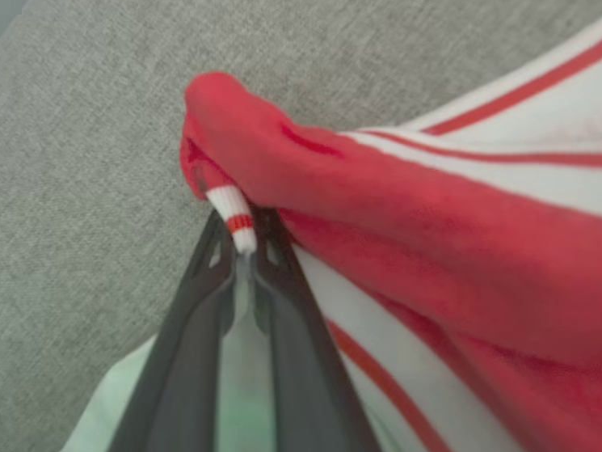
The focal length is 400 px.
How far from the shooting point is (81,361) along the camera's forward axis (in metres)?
0.094

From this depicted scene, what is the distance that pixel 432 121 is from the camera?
92mm

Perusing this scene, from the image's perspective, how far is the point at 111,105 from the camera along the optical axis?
0.099 meters

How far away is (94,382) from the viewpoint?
0.310ft

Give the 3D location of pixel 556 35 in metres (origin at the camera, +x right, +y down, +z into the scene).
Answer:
(0.055, -0.041, 0.091)

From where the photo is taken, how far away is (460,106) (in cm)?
9.2

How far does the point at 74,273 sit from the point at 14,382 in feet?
0.111

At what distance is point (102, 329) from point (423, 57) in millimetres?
101

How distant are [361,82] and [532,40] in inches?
1.45

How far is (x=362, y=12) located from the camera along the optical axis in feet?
0.308

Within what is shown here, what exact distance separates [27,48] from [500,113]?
5.23 inches

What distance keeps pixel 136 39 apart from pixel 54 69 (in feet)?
0.093

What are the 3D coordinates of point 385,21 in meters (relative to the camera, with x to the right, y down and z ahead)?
(0.020, -0.048, 0.093)

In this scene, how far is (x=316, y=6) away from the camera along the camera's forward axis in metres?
0.095

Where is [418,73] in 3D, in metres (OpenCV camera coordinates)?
(0.026, -0.034, 0.092)

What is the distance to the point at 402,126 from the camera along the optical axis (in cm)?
9.2

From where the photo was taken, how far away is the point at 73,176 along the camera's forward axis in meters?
0.098

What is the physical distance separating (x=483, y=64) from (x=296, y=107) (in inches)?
1.63
